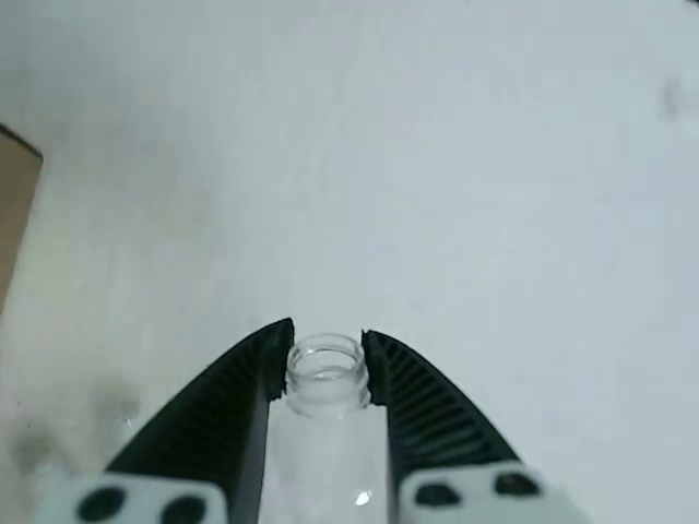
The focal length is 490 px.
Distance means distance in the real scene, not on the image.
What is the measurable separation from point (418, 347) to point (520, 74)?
0.160 meters

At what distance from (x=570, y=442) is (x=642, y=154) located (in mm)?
178

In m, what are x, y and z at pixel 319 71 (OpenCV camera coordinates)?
(-0.020, -0.093, 0.240)

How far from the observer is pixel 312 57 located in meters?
0.239

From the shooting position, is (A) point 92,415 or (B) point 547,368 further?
(B) point 547,368

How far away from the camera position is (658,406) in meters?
0.307

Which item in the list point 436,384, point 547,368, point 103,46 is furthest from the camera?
point 547,368

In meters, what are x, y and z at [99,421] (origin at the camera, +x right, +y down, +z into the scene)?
(-0.117, 0.072, 0.222)

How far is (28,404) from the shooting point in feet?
0.701

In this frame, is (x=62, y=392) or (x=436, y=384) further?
(x=62, y=392)

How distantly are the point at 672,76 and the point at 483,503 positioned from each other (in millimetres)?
328

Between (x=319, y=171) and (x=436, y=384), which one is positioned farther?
(x=319, y=171)

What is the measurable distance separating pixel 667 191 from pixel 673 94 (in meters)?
0.061

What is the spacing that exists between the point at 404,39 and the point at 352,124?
53 mm

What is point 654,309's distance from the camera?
0.307 meters

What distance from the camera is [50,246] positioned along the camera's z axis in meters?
0.212

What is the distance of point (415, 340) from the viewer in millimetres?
258

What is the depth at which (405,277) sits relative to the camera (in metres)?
0.255

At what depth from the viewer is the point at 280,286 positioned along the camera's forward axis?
23.7 centimetres

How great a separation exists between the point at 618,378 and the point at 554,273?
0.257 ft

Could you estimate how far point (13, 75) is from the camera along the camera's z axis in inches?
8.04

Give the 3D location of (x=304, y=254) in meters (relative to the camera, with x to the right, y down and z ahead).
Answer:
(-0.028, -0.004, 0.239)

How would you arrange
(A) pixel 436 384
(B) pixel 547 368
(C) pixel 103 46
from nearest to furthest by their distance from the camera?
(A) pixel 436 384 < (C) pixel 103 46 < (B) pixel 547 368
